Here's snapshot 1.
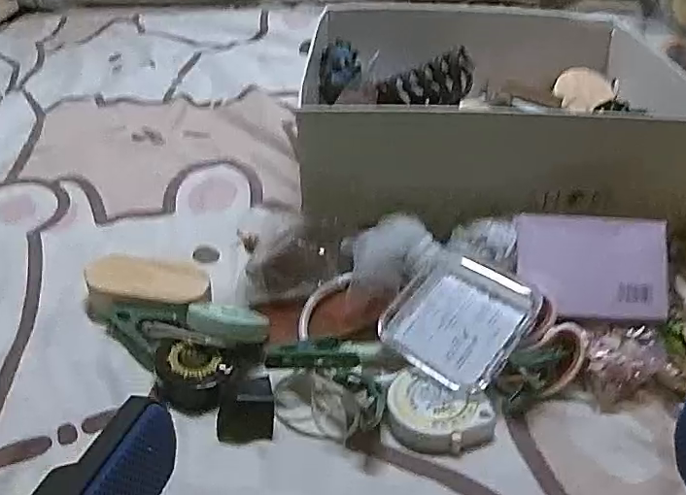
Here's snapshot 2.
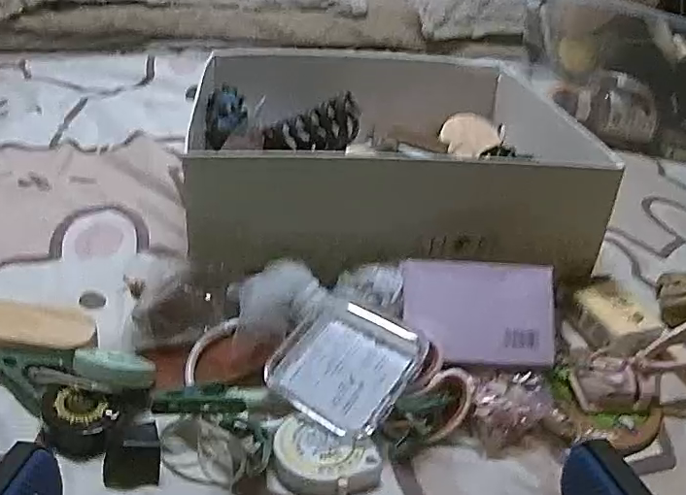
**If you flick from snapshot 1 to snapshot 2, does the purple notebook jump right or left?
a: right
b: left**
b

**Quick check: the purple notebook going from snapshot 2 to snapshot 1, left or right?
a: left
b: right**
b

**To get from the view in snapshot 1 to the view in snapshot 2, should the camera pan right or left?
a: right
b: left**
a

